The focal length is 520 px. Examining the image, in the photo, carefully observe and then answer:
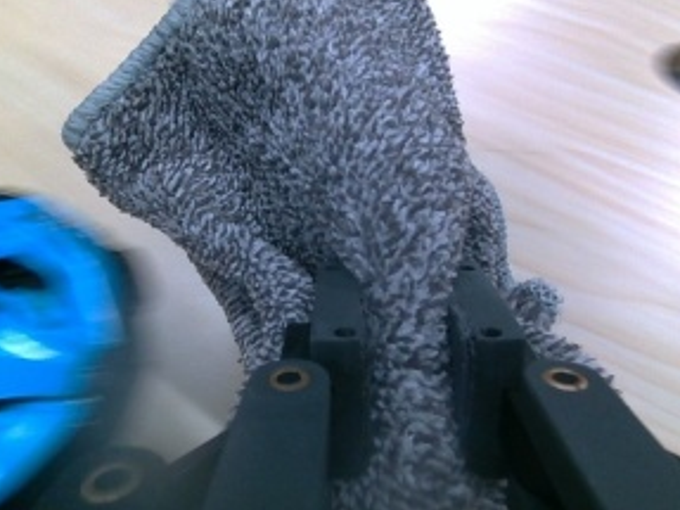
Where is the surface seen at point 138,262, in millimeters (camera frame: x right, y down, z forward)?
(-80, 3, 206)

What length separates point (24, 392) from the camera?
3.29 inches

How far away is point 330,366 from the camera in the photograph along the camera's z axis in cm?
7.4

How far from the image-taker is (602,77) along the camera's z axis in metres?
0.25

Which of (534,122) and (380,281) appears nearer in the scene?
(380,281)

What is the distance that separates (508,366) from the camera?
0.07 metres

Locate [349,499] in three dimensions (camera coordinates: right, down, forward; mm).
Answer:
(1, 36, 76)

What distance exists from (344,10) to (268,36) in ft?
0.05

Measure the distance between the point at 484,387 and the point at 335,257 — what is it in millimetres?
37

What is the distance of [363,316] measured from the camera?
82 millimetres

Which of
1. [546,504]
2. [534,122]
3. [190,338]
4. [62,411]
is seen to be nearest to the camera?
[546,504]

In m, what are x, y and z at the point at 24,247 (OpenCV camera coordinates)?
(-0.059, -0.001, 0.097)

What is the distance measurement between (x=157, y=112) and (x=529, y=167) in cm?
16.9

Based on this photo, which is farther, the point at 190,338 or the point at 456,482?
the point at 190,338

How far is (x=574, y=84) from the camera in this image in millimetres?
252

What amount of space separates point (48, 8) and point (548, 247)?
308mm

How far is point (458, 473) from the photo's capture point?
0.243ft

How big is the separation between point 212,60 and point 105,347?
58mm

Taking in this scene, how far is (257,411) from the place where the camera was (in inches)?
2.47

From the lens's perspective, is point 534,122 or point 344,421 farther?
point 534,122

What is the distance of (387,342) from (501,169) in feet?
0.53

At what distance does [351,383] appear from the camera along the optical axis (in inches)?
2.93

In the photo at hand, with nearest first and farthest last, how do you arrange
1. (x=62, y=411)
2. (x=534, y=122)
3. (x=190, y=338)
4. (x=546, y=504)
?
(x=546, y=504)
(x=62, y=411)
(x=190, y=338)
(x=534, y=122)
